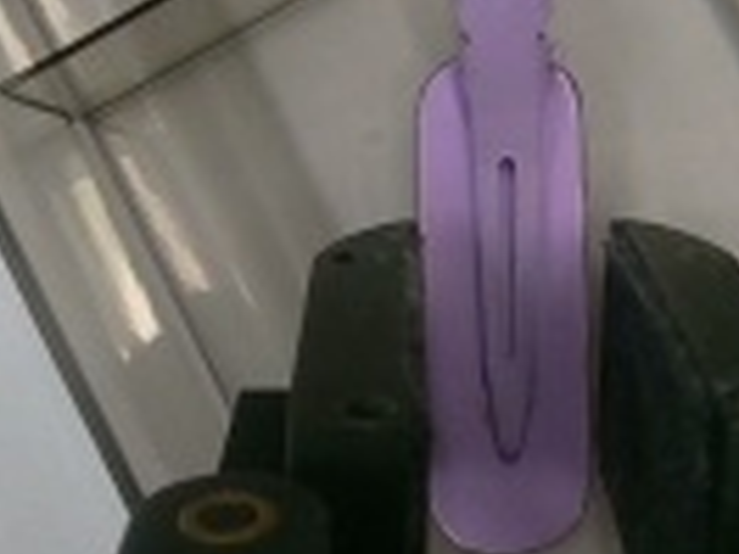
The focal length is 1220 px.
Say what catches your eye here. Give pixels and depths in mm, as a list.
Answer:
- purple hair clip (512,310): 90 mm
- smoky organizer box (75,97): 116 mm

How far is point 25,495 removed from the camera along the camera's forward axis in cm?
12.0

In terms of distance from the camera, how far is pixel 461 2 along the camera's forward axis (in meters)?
0.09

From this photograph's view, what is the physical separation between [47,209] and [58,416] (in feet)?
0.07

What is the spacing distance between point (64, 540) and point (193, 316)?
0.03 metres

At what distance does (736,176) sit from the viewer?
0.361 feet

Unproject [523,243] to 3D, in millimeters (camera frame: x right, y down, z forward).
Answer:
(11, -3, 90)

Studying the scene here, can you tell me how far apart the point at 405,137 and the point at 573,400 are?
34 millimetres

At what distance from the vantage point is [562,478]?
91 mm

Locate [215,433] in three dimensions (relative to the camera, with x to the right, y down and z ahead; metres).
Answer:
(-0.014, 0.015, 0.116)

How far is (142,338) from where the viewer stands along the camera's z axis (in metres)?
0.12

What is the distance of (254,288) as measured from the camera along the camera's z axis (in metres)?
0.12

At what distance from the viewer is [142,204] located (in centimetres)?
11.7

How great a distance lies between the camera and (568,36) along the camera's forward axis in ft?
0.37
